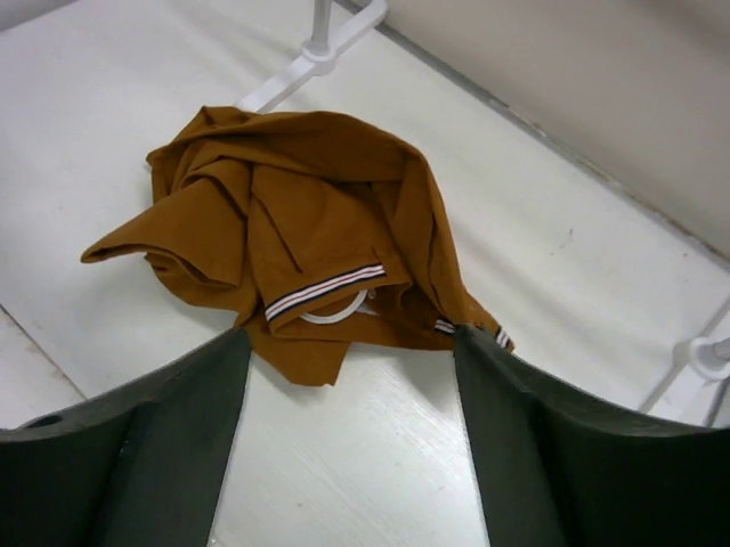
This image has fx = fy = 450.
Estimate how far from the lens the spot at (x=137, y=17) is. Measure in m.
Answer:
0.722 metres or so.
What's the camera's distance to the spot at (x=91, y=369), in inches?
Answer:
18.8 inches or so.
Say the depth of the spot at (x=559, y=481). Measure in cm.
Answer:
I'd say 6.9 centimetres.
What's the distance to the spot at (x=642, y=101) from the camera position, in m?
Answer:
About 0.612 metres from the camera.
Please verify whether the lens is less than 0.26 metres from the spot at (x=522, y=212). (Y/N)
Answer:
N
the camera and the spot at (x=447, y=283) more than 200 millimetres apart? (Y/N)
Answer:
Y
